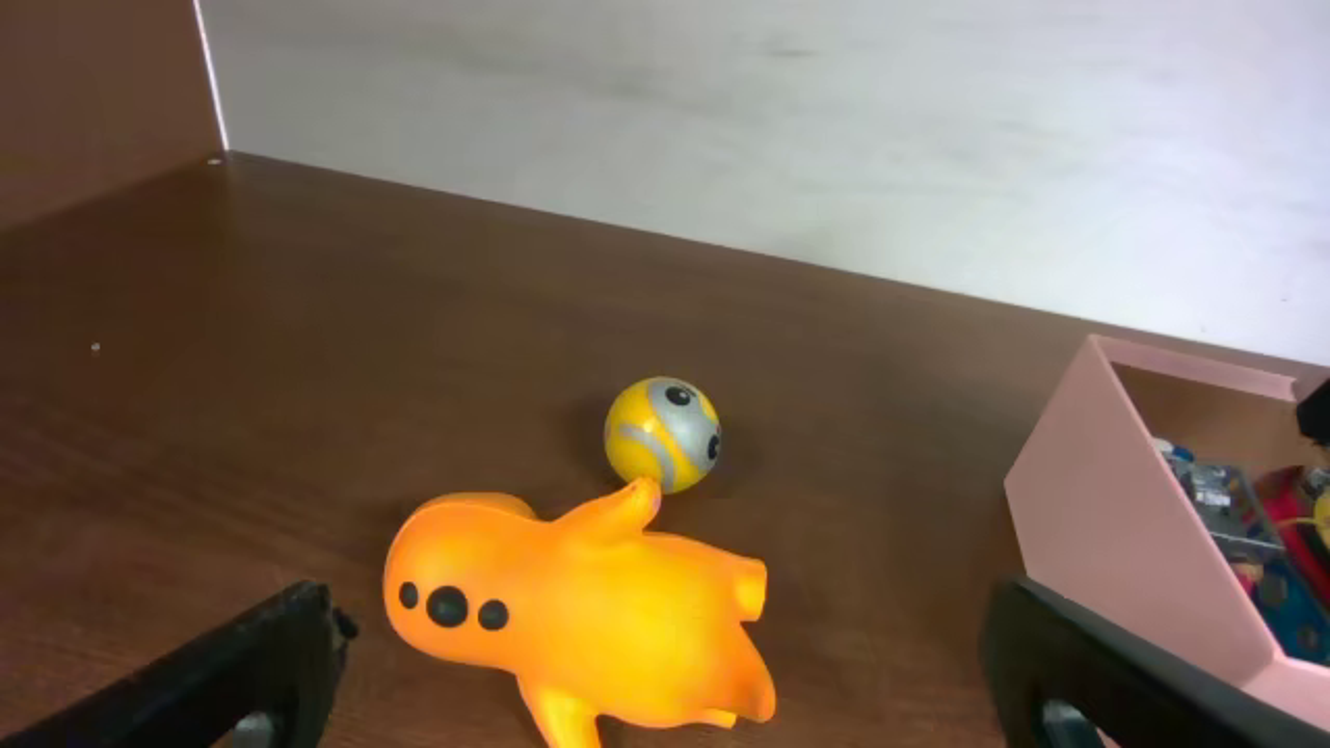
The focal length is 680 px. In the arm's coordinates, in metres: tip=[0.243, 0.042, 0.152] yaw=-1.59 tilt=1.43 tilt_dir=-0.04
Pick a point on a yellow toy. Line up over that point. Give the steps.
Yellow toy: at (597, 605)
Where the gripper would land: below the image
Gap right in the image ~ -0.009 m
Gap up in the image ~ 0.081 m
Image right, in the arm's axes = (cos(yaw), sin(yaw)) = (cos(-1.59), sin(-1.59)) = (-0.019, -1.000)
Image up, in the arm's axes = (-sin(yaw), cos(yaw)) = (1.000, -0.019)
Move = gap right * image right + gap up * image up = -0.009 * (-0.019, -1.000) + 0.081 * (1.000, -0.019) = (0.081, 0.007) m
Goal = tip + move = (0.243, 0.042) + (0.081, 0.007) = (0.324, 0.049) m
Distance to move = sqrt(0.081**2 + 0.007**2) = 0.081 m
Lined up before the move (within 0.02 m)? 0.081 >= 0.02, so no
